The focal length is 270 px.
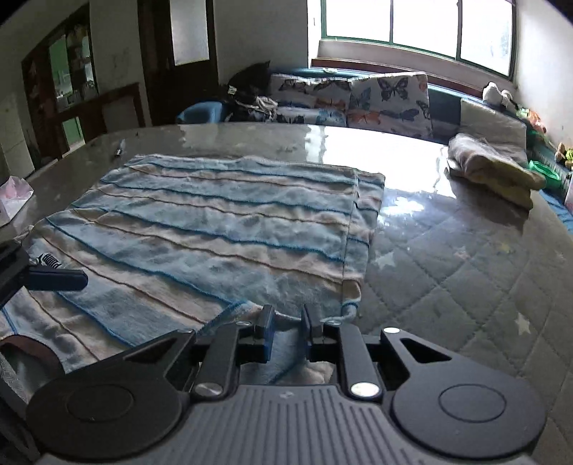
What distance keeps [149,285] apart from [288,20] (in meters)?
2.306

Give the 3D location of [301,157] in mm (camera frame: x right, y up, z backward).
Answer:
(24, 141, -405)

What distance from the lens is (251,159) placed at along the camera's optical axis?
0.398 m

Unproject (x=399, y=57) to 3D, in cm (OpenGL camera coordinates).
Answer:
(110.7, 186.5, -195.0)

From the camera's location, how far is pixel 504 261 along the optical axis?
22.0cm

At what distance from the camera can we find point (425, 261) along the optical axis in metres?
0.226

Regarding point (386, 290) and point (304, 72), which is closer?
point (386, 290)

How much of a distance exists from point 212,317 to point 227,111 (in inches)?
66.74

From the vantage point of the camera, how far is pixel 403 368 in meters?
0.063

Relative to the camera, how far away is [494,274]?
20.8 centimetres

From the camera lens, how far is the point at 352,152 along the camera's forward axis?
422 millimetres

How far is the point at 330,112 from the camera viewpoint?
1660 millimetres

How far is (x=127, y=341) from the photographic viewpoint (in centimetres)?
16.4

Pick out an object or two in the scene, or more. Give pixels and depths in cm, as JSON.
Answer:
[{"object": "glossy grey table", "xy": [448, 258], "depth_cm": 22.8}]

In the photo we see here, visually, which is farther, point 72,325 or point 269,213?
point 269,213

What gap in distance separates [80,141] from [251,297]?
5.310m

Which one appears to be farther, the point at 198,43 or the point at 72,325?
the point at 198,43

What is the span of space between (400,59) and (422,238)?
2.690 m
